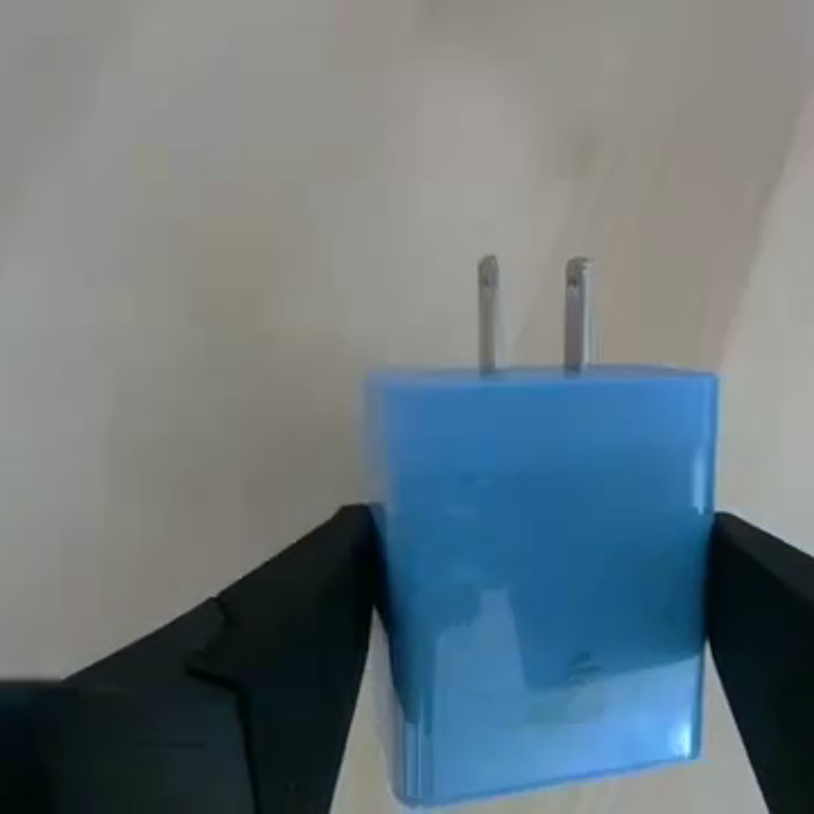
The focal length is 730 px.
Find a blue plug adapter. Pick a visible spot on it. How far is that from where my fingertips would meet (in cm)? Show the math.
Where the fingertips would meet: at (533, 542), depth ~ 11.0 cm
Blue plug adapter: at (541, 464), depth ~ 9.3 cm
Ahead = object depth - fingertip depth = 9.3 - 11.0 = -1.7 cm
Right of the fingertips ~ 0.0 cm
Down from the fingertips ~ -1.3 cm
Straight-line distance = sqrt(ahead**2 + right**2 + down**2) = sqrt((-1.7)**2 + 0.0**2 + (-1.3)**2) = 2.1 cm
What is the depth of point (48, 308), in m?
0.122
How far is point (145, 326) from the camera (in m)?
0.126
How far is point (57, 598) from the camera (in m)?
0.120
